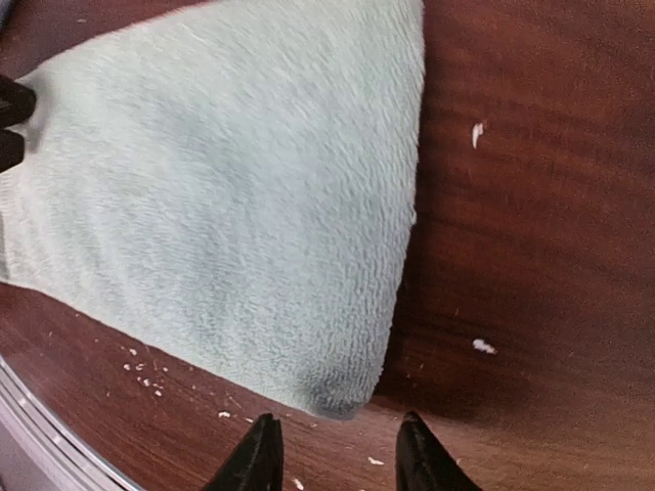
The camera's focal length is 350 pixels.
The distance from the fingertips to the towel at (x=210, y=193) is eighty-six millimetres.
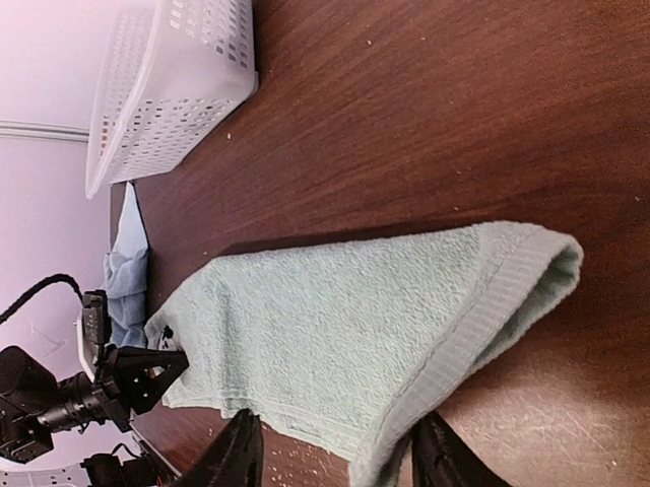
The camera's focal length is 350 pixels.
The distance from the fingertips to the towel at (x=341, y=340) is ninety-six millimetres.
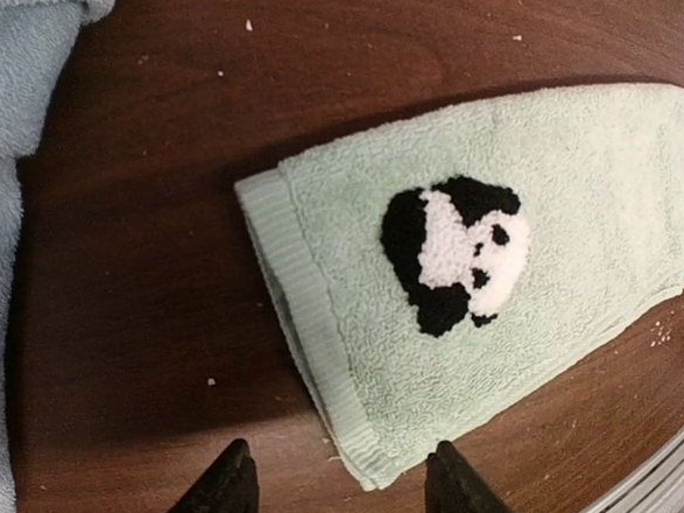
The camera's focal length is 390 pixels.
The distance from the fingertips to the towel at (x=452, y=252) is seventy-eight millimetres.
